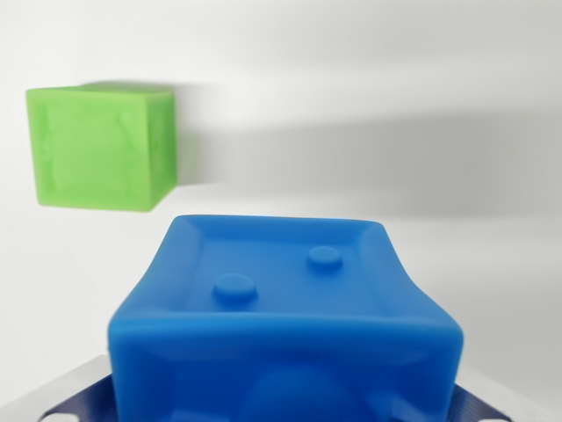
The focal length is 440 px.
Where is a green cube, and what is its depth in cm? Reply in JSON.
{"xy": [104, 138], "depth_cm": 20.6}
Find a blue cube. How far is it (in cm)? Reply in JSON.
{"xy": [335, 346], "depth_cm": 7.2}
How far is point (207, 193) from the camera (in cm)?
26.7
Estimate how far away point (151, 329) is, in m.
0.070
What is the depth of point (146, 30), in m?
0.241
